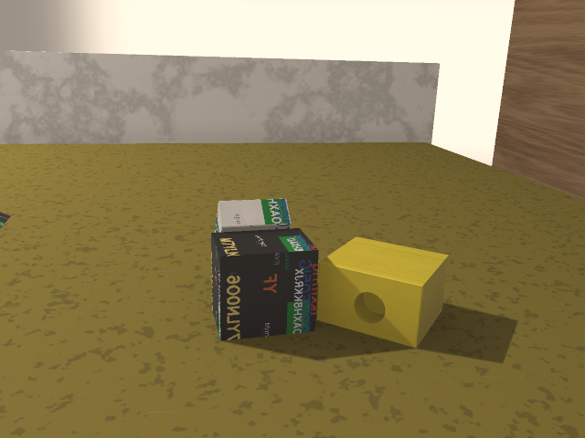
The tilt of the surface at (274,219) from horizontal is 39 degrees.
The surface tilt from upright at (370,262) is 90 degrees.
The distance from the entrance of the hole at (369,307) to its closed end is 0.5 in.
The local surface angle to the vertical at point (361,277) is 1 degree.
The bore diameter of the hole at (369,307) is 0.8 in.
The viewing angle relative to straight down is 73 degrees.
